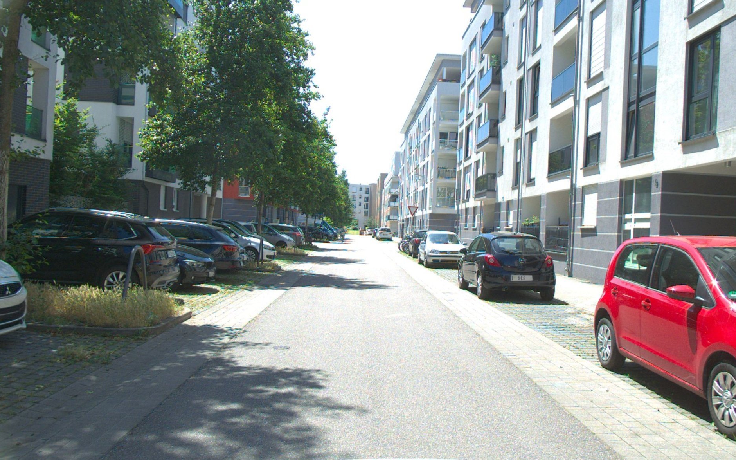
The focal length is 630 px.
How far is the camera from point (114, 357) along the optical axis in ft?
22.9

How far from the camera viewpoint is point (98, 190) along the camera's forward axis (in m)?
25.4

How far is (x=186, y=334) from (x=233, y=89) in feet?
43.2

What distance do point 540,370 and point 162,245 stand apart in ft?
24.2

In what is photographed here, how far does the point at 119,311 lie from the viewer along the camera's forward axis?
334 inches

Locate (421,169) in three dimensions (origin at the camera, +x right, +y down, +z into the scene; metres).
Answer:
(6.49, -6.92, 75.80)

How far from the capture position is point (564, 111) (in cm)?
2367

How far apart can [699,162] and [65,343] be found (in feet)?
43.3

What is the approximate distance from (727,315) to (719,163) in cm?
1264

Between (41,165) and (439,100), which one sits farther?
(439,100)

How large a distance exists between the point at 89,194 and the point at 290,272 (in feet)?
33.5

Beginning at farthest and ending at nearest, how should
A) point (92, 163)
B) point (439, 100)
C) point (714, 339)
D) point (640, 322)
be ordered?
1. point (439, 100)
2. point (92, 163)
3. point (640, 322)
4. point (714, 339)

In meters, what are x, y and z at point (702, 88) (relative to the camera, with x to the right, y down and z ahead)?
(7.94, -3.19, 14.84)

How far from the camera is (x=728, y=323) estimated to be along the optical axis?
4941 mm

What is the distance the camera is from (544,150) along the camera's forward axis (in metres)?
26.1

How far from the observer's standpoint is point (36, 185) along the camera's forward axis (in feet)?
67.9

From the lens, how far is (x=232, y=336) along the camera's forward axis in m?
8.62

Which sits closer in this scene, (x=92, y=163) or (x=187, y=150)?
(x=187, y=150)

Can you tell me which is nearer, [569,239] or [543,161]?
[569,239]

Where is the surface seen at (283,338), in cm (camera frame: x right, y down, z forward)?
(-113, 137, 843)

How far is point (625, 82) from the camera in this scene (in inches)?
725

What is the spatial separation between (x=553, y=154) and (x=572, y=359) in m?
19.0

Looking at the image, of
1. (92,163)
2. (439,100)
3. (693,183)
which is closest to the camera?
(693,183)
